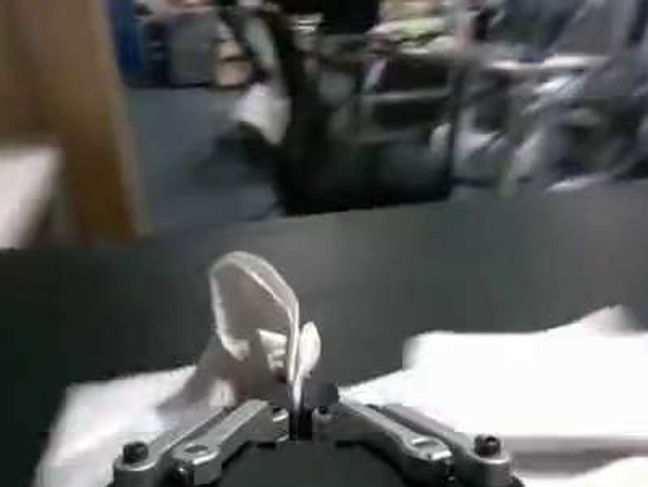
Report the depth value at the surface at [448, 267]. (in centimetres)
That's 53 centimetres.
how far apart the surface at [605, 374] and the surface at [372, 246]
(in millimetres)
Somewhere around 248 millimetres.
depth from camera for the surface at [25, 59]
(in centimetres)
115 centimetres from the camera.
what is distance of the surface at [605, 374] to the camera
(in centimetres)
It's about 39 centimetres away.
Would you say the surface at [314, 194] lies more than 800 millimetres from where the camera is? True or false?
true
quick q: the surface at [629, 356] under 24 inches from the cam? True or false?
true
